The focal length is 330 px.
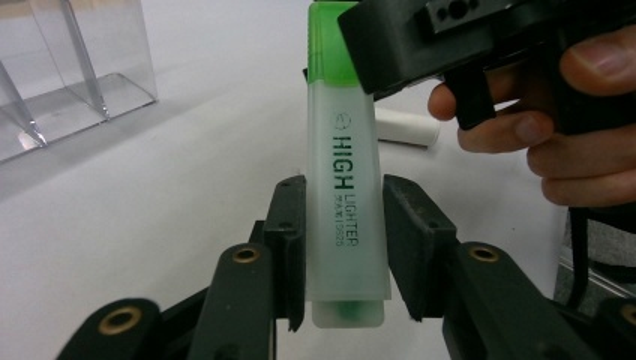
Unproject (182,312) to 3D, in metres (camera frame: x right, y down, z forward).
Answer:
(-0.026, 0.026, 0.062)

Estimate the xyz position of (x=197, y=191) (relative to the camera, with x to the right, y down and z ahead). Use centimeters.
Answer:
(-7.6, 0.7, 20.4)

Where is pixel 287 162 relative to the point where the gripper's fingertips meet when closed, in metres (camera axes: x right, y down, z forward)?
(-0.032, -0.020, 0.122)

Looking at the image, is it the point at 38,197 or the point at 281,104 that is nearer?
the point at 38,197

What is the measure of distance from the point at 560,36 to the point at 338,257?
0.130m

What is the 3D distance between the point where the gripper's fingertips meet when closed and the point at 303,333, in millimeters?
79

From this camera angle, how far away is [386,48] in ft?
0.292

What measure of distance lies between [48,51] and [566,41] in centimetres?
25.6

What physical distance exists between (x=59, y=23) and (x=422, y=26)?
0.197m

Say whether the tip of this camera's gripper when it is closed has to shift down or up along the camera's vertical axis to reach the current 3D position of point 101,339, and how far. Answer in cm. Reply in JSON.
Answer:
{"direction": "down", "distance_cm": 1.8}

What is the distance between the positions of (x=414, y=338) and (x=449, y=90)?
0.124 metres

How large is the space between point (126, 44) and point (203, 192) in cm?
11.3

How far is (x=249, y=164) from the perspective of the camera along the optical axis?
0.749ft

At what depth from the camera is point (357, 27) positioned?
9.1 cm

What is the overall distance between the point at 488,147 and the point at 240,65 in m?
0.250

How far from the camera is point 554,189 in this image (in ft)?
0.524

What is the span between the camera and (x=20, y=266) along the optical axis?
0.154 meters

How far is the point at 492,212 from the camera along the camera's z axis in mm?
234

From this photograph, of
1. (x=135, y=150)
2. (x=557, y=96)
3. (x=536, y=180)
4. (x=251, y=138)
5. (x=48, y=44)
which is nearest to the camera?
(x=557, y=96)

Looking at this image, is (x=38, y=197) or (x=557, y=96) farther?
(x=38, y=197)

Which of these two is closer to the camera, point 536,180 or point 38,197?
point 38,197

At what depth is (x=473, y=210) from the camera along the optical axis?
233 mm

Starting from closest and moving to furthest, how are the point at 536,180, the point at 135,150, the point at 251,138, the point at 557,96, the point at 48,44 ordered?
the point at 557,96 → the point at 48,44 → the point at 135,150 → the point at 251,138 → the point at 536,180

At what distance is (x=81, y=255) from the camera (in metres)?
0.162

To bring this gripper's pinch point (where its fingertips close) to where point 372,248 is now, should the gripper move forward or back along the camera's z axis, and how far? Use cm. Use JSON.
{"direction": "back", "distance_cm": 3.1}

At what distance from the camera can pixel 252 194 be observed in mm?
209

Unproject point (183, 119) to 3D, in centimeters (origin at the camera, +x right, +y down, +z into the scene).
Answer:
(-10.4, -4.7, 25.1)
